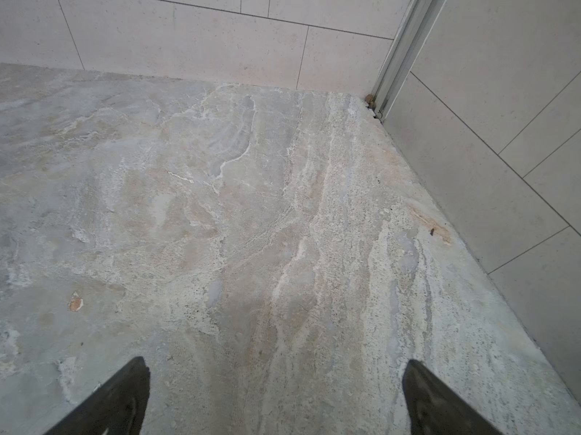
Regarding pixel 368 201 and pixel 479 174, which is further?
pixel 479 174

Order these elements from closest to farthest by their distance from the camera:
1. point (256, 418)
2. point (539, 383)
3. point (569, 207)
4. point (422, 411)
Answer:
point (422, 411)
point (256, 418)
point (539, 383)
point (569, 207)

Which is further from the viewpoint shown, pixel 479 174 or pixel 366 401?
pixel 479 174

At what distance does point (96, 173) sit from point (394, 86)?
44.3 cm

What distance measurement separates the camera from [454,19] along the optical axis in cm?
32.9

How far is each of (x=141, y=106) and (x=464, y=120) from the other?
1.320 feet

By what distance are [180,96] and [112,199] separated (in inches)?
7.19

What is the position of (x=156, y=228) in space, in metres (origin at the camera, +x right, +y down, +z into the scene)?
(-0.112, 0.009, 0.200)

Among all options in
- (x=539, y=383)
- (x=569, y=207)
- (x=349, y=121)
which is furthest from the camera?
(x=349, y=121)

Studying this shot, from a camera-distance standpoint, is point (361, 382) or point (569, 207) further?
point (569, 207)

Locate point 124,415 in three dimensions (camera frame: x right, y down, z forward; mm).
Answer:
(-54, 60, 77)

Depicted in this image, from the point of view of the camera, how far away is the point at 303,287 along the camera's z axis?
19.4cm

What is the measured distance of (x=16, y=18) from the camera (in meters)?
0.283

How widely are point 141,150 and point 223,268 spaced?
157 mm

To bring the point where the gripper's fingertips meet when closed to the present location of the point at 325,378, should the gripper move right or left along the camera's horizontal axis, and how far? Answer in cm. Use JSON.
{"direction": "right", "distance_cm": 2.4}

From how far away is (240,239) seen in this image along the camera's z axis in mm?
210

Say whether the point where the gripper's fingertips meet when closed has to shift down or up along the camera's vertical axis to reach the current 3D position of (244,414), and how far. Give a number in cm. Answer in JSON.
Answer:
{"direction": "down", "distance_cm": 5.4}

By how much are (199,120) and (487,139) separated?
0.342m

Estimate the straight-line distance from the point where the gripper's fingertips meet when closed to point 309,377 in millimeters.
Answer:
78

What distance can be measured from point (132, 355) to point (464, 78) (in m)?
0.430

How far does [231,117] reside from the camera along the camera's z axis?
321mm

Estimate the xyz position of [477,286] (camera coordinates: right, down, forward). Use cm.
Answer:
(17.8, 6.2, 23.5)

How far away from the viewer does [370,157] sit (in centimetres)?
33.1

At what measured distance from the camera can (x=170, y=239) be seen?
0.645 feet

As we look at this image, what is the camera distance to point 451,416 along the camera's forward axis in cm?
6.7

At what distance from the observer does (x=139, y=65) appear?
34.0 cm

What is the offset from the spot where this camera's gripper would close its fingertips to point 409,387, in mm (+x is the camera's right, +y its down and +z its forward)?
(44, 4, -7)
